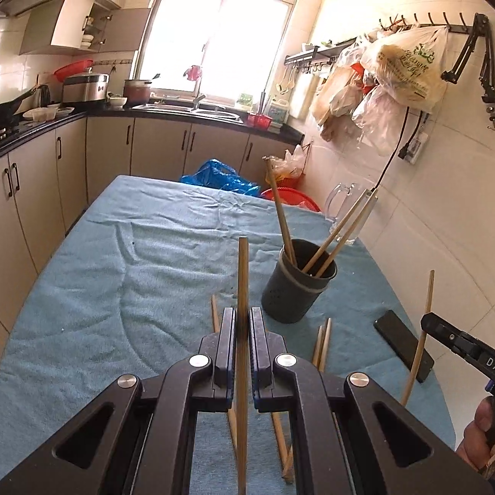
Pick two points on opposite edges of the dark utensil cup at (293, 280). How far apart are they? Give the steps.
Real size ≈ 7.0 cm
Edges: (275, 267), (317, 297)
Apparent size = √((317 - 275)² + (297 - 267)²) = 52 px
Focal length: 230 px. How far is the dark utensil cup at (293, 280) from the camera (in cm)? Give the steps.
Depth = focal length · real size / apparent size = 230 · 7.0 / 52 = 31.0 cm
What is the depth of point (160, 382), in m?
0.067
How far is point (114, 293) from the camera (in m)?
0.288
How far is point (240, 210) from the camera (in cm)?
56.3
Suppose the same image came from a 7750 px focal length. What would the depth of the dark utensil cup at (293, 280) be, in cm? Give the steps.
Depth = focal length · real size / apparent size = 7750 · 7.0 / 52 = 1043.3 cm
